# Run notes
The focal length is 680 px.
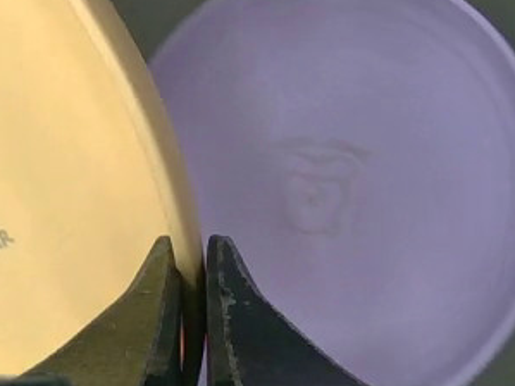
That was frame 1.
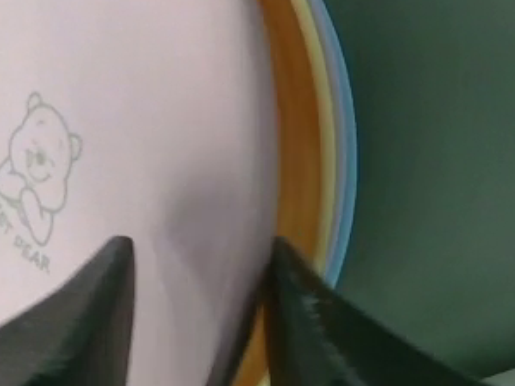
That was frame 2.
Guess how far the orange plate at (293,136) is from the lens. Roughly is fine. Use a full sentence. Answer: The distance between the camera and the orange plate at (293,136) comes out to 154 mm.
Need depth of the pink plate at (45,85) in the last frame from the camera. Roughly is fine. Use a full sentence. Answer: The estimated depth of the pink plate at (45,85) in the last frame from the camera is 185 mm.
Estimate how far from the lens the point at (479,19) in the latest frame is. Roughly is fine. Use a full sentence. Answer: The camera sees the point at (479,19) in the latest frame at a depth of 185 mm.
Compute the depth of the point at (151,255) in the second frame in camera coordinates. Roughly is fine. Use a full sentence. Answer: The camera is separated from the point at (151,255) in the second frame by 162 mm.
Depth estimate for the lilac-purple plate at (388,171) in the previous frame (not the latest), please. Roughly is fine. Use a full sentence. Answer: Seen from the camera, the lilac-purple plate at (388,171) in the previous frame (not the latest) lies at a depth of 294 mm.
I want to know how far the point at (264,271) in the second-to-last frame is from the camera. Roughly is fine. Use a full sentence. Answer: From where the picture was taken, the point at (264,271) in the second-to-last frame is about 310 mm away.
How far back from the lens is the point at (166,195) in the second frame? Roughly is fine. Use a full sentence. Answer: The picture puts the point at (166,195) in the second frame at a depth of 159 mm.
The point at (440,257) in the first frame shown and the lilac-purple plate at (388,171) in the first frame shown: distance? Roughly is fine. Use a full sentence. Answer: The actual distance between the point at (440,257) in the first frame shown and the lilac-purple plate at (388,171) in the first frame shown is close to 42 mm.
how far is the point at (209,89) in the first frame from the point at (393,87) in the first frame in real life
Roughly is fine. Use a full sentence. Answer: As the crow flies, the point at (393,87) in the first frame to the point at (209,89) in the first frame is 90 mm.
